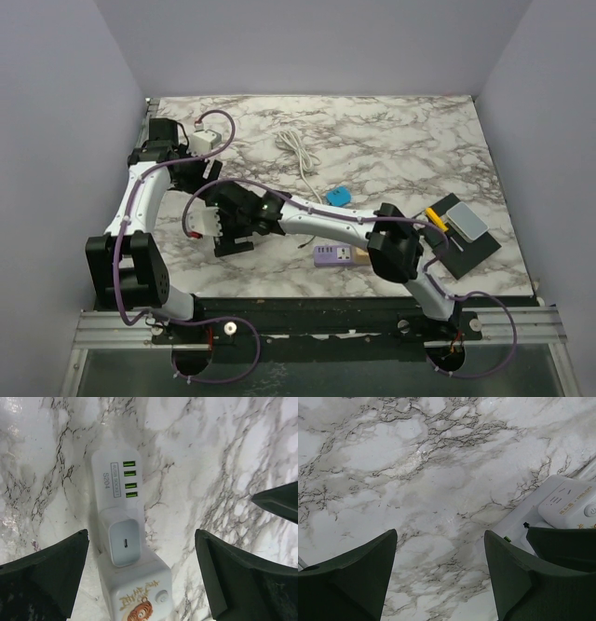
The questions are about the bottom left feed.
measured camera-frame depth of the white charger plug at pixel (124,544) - 15.4 cm
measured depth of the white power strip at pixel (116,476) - 21.0 cm
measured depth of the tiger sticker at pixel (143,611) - 15.7 cm
